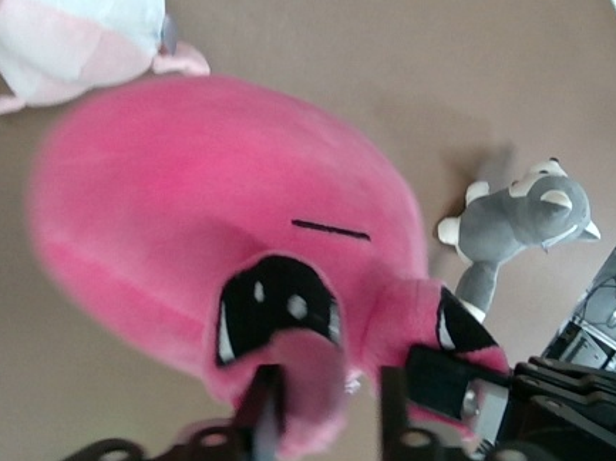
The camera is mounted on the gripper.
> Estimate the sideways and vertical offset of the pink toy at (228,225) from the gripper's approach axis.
Move 44 millimeters left and 51 millimeters up.
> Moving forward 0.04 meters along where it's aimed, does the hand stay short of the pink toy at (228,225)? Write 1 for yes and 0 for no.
1
